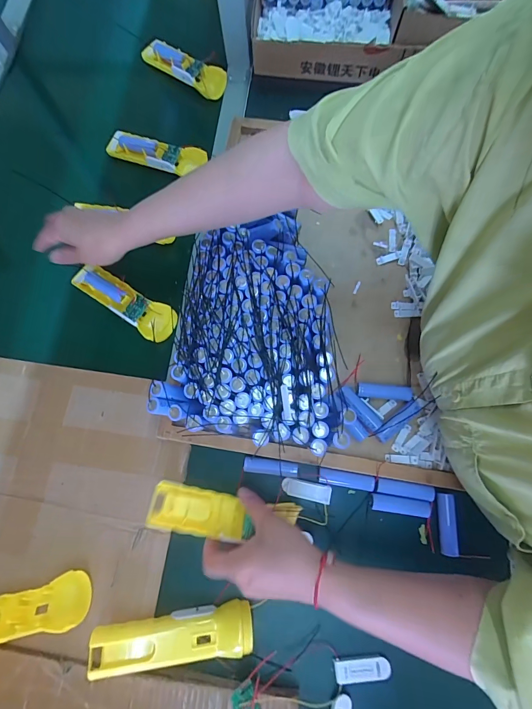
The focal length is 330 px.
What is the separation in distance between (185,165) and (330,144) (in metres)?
0.334

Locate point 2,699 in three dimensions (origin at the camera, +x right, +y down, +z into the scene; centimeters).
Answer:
(-26.9, 35.3, 34.1)

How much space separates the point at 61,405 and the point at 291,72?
61.1 cm

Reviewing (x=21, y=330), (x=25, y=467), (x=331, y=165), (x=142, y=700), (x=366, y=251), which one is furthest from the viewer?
(x=21, y=330)

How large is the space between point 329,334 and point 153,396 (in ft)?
0.691

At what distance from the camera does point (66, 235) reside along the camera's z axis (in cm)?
37.0

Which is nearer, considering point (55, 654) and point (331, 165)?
point (331, 165)

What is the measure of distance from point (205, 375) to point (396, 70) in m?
0.306

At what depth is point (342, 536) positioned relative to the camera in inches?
15.61

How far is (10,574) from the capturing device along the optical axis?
1.225 feet

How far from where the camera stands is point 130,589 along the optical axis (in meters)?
0.369

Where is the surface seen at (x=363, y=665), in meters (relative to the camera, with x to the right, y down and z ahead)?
(0.104, 0.332, 0.356)

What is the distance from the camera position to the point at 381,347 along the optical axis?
44.6cm

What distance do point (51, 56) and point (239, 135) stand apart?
16.84 inches

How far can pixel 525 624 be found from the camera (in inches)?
9.35

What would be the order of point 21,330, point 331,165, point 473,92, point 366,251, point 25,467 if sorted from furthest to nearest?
1. point 21,330
2. point 366,251
3. point 25,467
4. point 331,165
5. point 473,92

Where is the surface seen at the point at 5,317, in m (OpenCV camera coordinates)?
(-0.493, -0.069, 0.630)

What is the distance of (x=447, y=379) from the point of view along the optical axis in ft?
1.076

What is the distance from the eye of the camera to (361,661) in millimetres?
358

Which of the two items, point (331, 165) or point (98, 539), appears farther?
point (98, 539)

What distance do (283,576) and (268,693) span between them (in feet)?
0.516

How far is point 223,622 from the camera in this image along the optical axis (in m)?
0.357

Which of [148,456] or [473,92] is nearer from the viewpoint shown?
[473,92]
